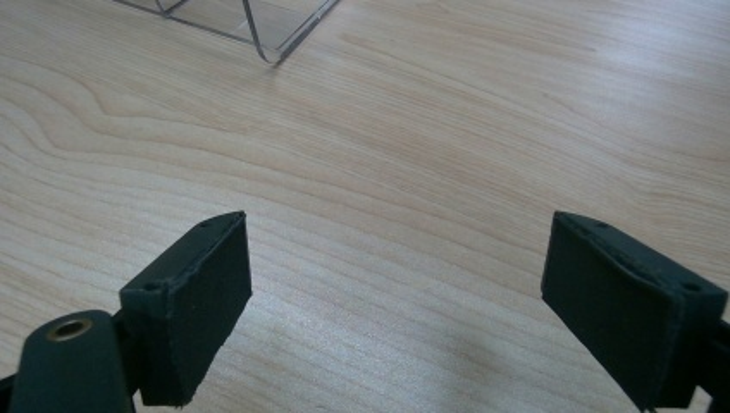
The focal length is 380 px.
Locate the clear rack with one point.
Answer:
(278,35)

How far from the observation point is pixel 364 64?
20.4 centimetres

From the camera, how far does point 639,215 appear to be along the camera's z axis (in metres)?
0.158

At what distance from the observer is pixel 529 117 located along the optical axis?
18.8cm

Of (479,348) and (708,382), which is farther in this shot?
(479,348)

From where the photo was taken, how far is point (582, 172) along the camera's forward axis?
170 millimetres

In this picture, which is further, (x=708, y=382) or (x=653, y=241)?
(x=653, y=241)

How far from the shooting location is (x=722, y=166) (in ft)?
0.579

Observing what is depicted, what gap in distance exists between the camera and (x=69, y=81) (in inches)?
7.19

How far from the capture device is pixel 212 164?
0.160 meters

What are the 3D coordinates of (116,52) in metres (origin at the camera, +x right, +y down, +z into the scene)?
(-0.132, -0.082, 0.198)

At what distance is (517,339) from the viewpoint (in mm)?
126

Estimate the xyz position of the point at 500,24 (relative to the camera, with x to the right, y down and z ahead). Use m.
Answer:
(0.086, -0.115, 0.235)

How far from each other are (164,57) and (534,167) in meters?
0.196

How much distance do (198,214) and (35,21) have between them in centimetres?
17.1

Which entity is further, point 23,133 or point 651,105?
point 651,105

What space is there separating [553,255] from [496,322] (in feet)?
0.157
